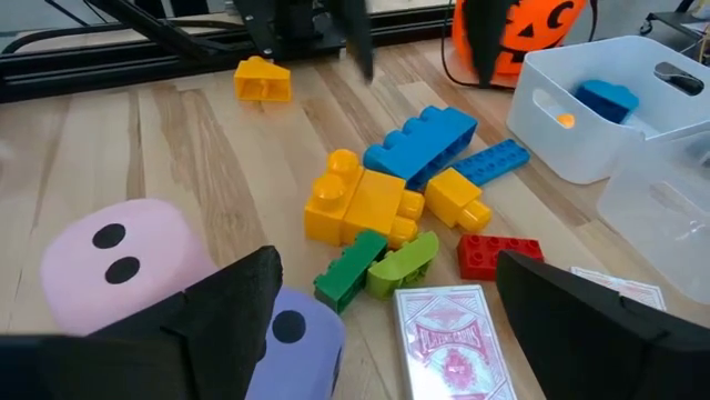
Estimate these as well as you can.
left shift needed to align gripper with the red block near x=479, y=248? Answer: no
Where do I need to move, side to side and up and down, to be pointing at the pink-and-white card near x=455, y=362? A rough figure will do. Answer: right: 5 cm / down: 12 cm
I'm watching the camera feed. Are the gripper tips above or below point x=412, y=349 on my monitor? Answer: above
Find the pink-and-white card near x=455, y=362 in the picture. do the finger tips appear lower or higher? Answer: higher
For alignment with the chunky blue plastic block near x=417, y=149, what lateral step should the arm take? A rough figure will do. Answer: right: 5 cm
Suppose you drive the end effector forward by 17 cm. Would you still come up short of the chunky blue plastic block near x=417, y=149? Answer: yes
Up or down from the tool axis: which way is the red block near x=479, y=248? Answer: down
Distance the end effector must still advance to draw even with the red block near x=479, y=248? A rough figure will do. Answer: 16 cm
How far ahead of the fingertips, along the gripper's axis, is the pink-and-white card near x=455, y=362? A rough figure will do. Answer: 9 cm
